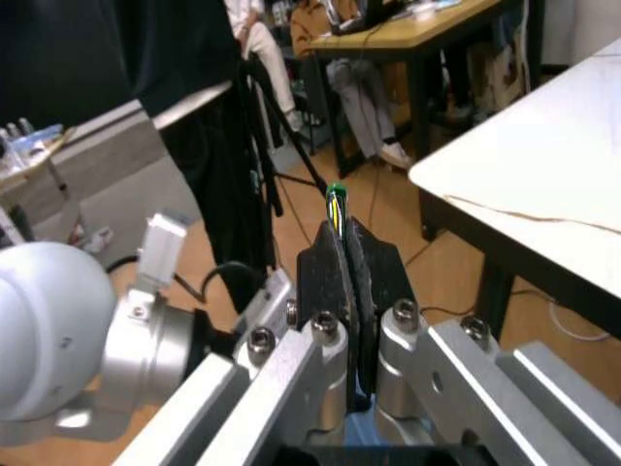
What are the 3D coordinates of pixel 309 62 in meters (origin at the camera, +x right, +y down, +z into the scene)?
(0.009, -0.907, 2.190)

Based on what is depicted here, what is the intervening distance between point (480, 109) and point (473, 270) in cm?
109.4

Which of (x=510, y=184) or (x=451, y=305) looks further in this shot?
(x=451, y=305)

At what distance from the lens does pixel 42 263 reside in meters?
0.210

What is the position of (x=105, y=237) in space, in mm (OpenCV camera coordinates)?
(-1703, 12, 2611)

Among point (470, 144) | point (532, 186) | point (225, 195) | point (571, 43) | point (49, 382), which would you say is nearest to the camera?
point (49, 382)

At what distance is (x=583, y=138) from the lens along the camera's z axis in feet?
1.292

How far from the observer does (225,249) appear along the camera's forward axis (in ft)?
3.292

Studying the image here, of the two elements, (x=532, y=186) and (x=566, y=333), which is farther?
(x=566, y=333)

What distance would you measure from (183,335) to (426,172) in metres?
0.370

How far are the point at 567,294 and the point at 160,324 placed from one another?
1.187 feet

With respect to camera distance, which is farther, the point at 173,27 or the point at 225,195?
the point at 225,195

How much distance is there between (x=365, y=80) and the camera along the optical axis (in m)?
2.071

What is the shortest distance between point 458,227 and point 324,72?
190.5 centimetres

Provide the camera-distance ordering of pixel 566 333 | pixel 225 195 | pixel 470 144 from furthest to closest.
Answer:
pixel 566 333 > pixel 225 195 > pixel 470 144

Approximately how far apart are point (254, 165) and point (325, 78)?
137.2 cm

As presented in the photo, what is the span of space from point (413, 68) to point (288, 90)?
177.7cm

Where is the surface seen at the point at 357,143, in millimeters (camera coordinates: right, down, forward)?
(383, -531, 2409)

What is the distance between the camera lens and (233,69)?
2.670 feet

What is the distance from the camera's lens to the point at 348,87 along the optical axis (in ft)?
6.843

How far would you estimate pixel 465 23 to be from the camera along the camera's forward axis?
1.288 meters

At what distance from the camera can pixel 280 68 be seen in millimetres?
2822

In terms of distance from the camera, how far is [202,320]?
0.260 meters
